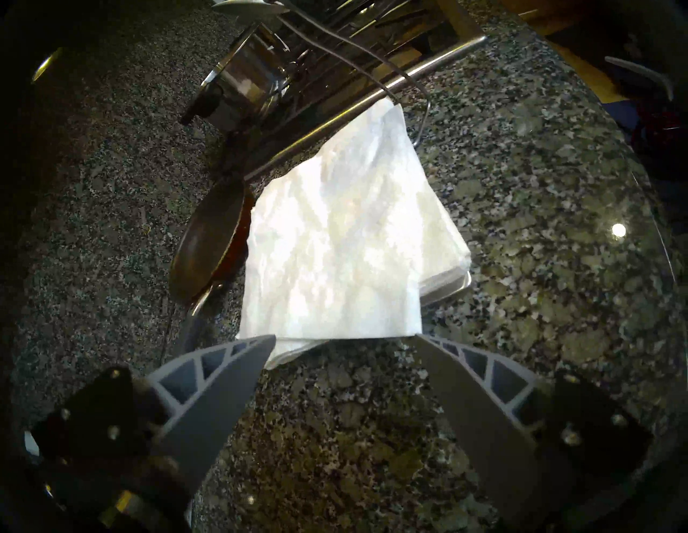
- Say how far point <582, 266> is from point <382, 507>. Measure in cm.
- 18.7cm
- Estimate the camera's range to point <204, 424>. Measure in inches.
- 2.8in
